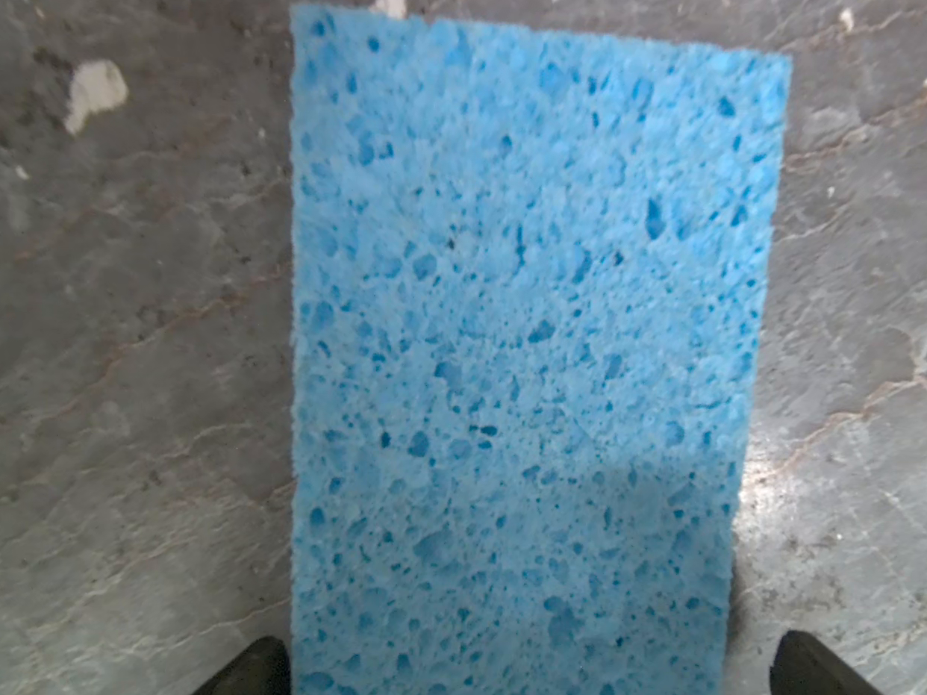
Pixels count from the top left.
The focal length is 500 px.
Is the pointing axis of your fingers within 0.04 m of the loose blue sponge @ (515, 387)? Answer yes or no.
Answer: no
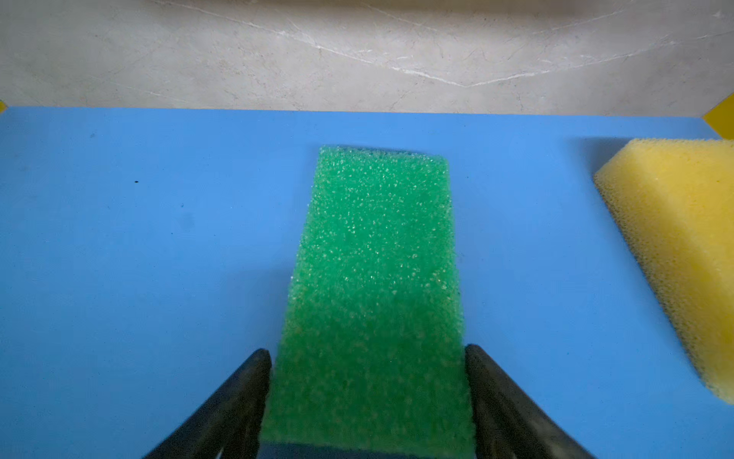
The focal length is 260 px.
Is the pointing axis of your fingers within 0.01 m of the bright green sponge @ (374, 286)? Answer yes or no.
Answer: no
